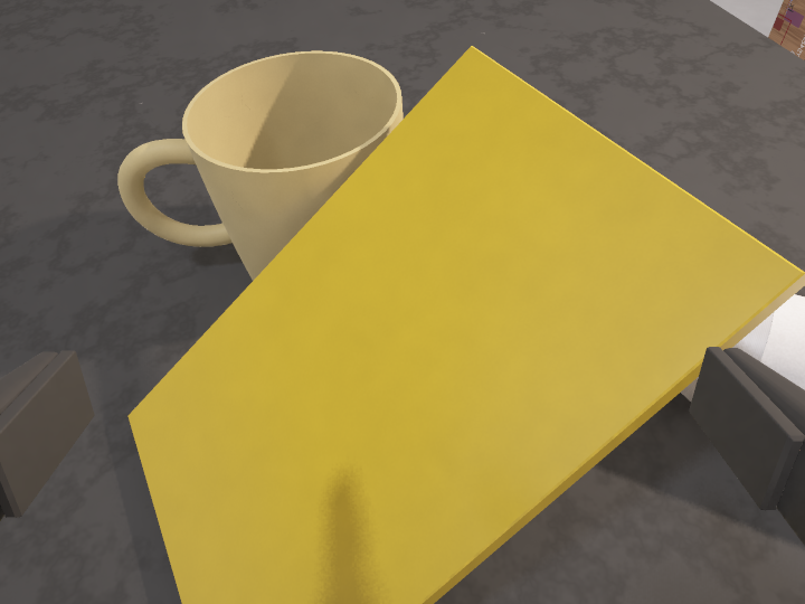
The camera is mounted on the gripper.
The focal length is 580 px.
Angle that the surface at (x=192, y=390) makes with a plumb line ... 58°
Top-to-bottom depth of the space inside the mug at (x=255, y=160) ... 72 mm
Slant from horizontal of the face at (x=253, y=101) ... 89°
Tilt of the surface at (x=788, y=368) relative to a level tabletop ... 44°
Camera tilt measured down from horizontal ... 50°
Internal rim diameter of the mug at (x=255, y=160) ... 83 mm
